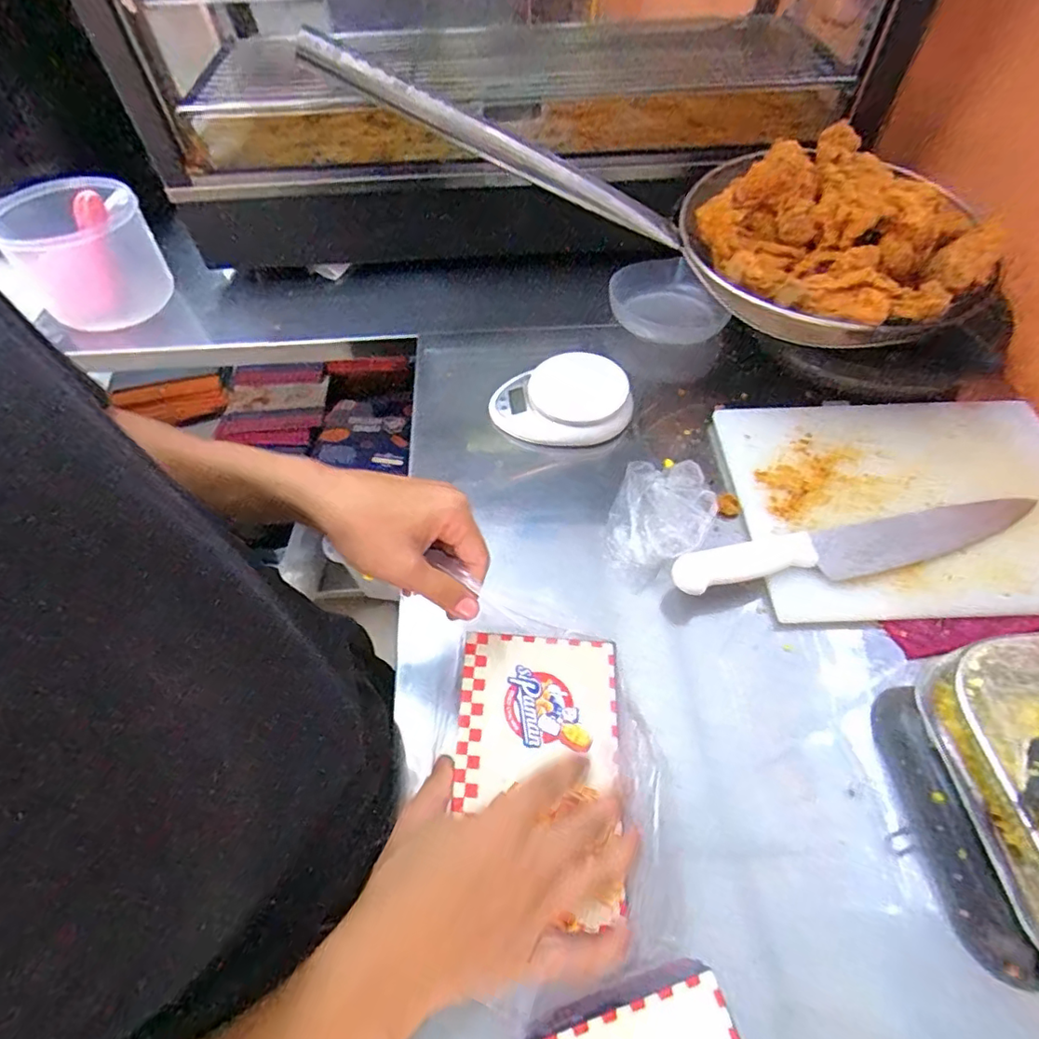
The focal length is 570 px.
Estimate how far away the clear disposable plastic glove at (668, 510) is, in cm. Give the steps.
Edges: (643, 461), (643, 574)
Real size ≈ 10.9 cm
Size in pixels = 574 - 461 = 113 px
Distance from the camera = focal length · real size / size in pixels = 570 · 10.9 / 113 = 55.0 cm
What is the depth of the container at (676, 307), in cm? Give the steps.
Edges: (611, 312), (729, 313)
Real size ≈ 15.4 cm
Size in pixels = √((729 - 611)² + (313 - 312)²) = 118 px
Distance from the camera = focal length · real size / size in pixels = 570 · 15.4 / 118 = 74.4 cm
